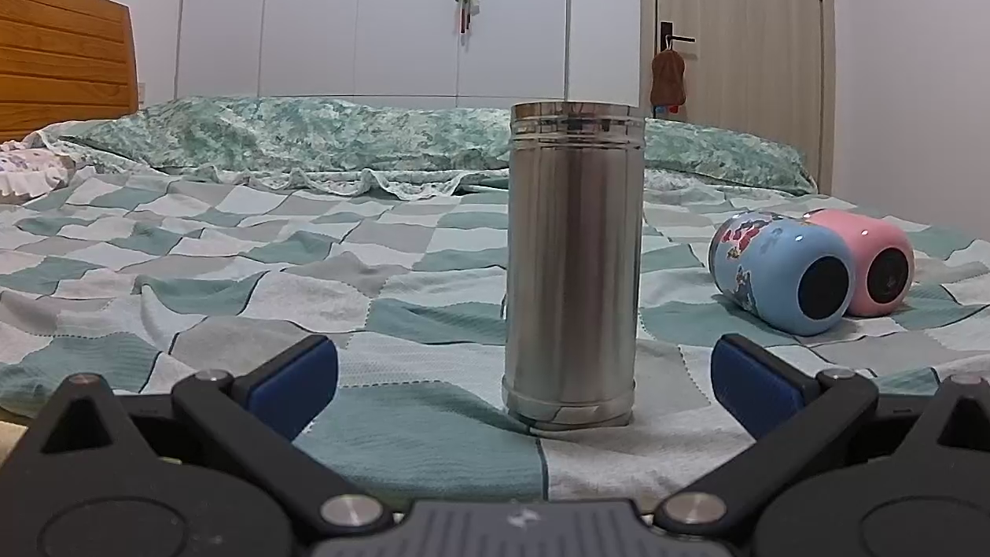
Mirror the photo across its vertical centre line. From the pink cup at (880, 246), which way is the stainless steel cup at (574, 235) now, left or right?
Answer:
Right.
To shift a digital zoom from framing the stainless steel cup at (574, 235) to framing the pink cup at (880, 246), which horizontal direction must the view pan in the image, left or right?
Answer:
Right.
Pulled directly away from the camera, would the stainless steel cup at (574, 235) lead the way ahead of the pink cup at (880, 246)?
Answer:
No.
